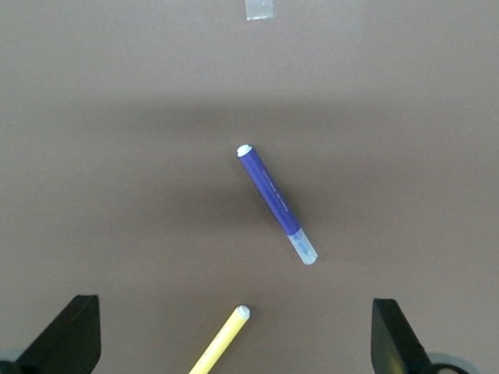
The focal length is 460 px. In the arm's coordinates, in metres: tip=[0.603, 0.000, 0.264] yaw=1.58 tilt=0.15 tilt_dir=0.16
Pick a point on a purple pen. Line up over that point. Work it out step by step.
Purple pen: at (251, 159)
Going straight down, the gripper lands at: (248, 134)
Error right in the image ~ 0.002 m
Error up in the image ~ -0.022 m
Image right, in the arm's axes = (cos(yaw), sin(yaw)) = (cos(1.58), sin(1.58)) = (-0.009, 1.000)
Image up, in the arm's axes = (-sin(yaw), cos(yaw)) = (-1.000, -0.009)
Move = error right * image right + error up * image up = 0.002 * (-0.009, 1.000) + (-0.022) * (-1.000, -0.009) = (0.022, 0.002) m
New position = tip + move = (0.603, 0.000) + (0.022, 0.002) = (0.625, 0.002) m
Length of the move = sqrt(0.022**2 + 0.002**2) = 0.022 m
Lined up already (within 0.02 m)? 0.022 >= 0.02, so no
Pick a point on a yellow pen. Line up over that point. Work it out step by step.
Yellow pen: at (232, 325)
Going straight down, the gripper lands at: (248, 134)
Error right in the image ~ -0.021 m
Error up in the image ~ -0.192 m
Image right, in the arm's axes = (cos(yaw), sin(yaw)) = (cos(1.58), sin(1.58)) = (-0.009, 1.000)
Image up, in the arm's axes = (-sin(yaw), cos(yaw)) = (-1.000, -0.009)
Move = error right * image right + error up * image up = -0.021 * (-0.009, 1.000) + (-0.192) * (-1.000, -0.009) = (0.192, -0.019) m
New position = tip + move = (0.603, 0.000) + (0.192, -0.019) = (0.795, -0.019) m
Length of the move = sqrt(0.192**2 + (-0.019)**2) = 0.193 m
Lined up already (within 0.02 m)? 0.193 >= 0.02, so no
